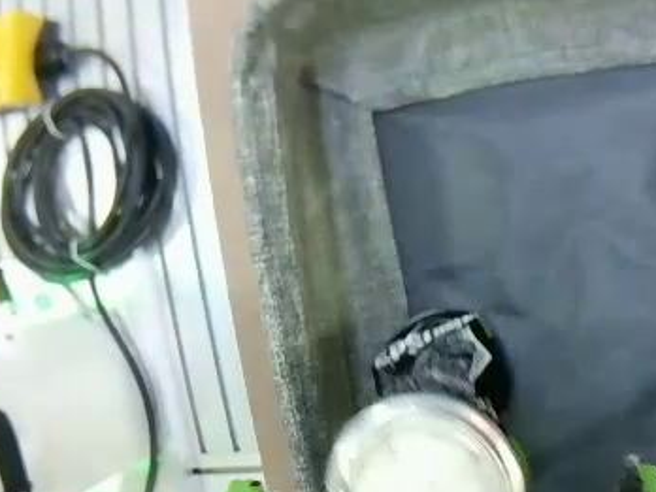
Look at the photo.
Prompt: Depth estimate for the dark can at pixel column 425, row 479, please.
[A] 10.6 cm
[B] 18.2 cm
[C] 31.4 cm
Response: B

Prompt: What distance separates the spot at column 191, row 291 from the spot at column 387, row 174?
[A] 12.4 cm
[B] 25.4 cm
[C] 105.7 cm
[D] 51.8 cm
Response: B

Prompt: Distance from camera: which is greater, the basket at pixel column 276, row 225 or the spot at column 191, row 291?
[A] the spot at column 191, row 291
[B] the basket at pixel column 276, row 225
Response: A

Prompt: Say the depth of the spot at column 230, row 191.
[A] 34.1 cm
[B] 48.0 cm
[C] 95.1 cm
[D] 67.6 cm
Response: A

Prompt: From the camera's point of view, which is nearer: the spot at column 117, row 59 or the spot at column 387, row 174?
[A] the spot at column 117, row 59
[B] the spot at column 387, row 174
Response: B

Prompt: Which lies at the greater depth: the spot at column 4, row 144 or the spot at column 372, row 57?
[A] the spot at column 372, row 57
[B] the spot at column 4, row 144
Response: B

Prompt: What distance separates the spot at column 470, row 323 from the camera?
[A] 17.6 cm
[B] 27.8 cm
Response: B

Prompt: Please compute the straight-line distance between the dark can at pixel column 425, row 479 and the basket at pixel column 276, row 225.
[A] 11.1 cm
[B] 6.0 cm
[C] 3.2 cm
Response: A

